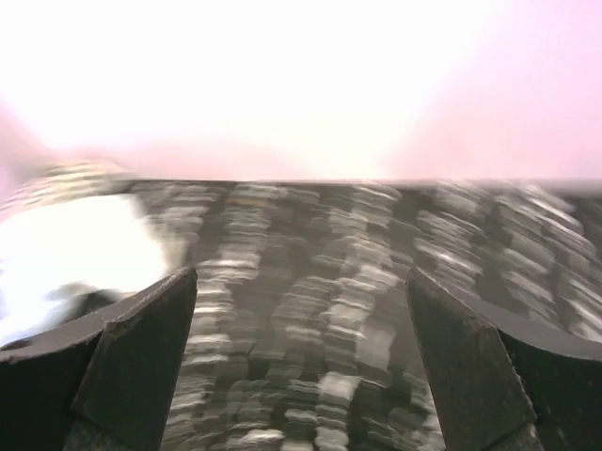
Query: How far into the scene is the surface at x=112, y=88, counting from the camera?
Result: 64.5 cm, roughly.
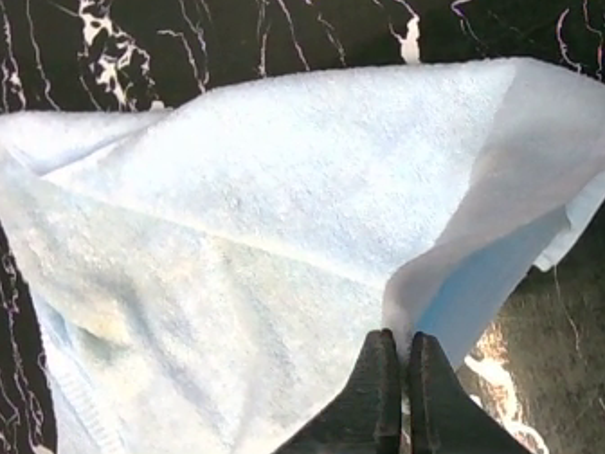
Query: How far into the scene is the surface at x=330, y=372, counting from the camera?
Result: 43.1 cm, roughly.
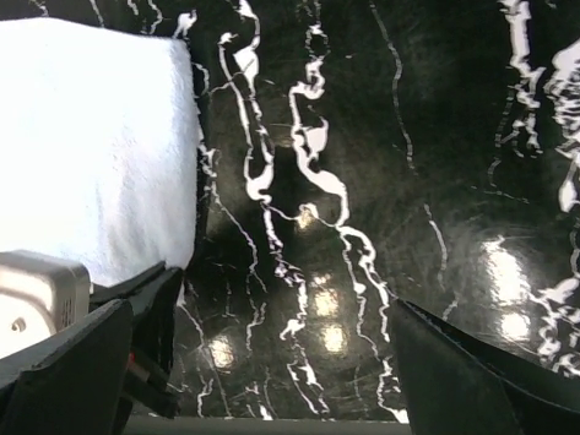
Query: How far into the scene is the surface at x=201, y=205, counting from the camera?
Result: 33.2 cm, roughly.
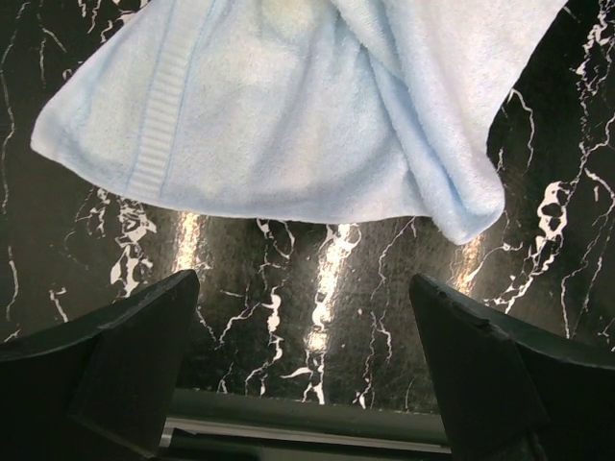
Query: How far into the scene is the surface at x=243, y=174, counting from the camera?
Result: 25.3 cm, roughly.
